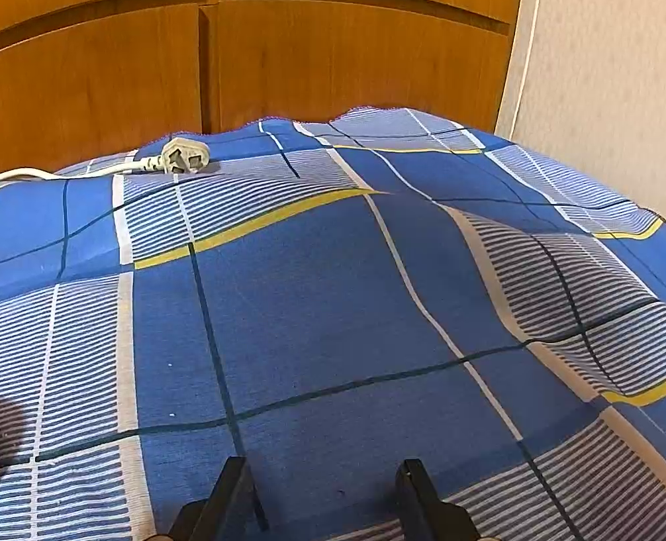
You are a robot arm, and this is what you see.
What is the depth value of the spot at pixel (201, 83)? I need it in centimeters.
about 37.5 centimeters
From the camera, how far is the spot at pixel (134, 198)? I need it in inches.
about 8.8 inches
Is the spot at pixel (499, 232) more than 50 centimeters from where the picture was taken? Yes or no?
no
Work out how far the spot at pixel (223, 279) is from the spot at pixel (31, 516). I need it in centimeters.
about 13.5 centimeters
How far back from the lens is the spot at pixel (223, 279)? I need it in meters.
about 0.193 meters
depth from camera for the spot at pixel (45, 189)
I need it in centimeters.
about 24.4 centimeters
